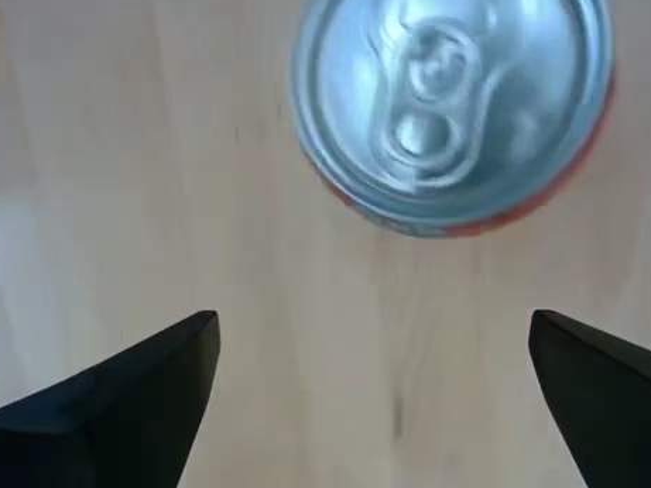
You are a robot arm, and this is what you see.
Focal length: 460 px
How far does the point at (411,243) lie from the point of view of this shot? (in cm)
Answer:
21.0
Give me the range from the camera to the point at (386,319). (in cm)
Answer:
22.1
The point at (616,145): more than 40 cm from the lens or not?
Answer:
no
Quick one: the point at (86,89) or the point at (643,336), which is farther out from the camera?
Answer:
point at (86,89)
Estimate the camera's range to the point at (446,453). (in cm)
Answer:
22.6
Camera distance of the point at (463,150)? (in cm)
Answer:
19.2
